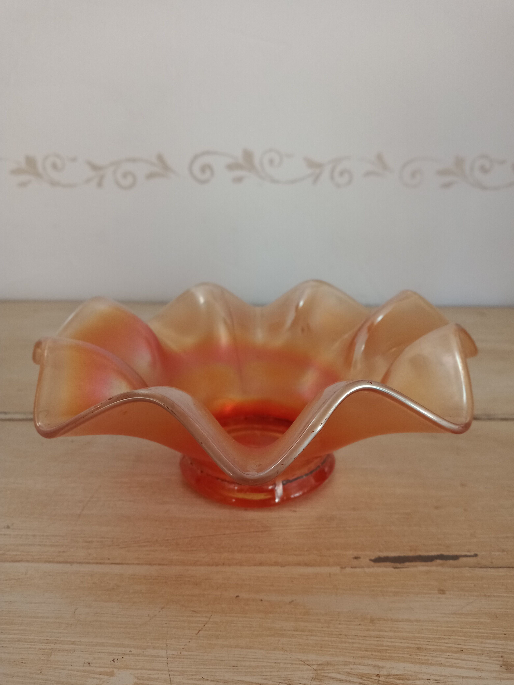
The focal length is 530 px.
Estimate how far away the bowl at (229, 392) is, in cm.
27.2
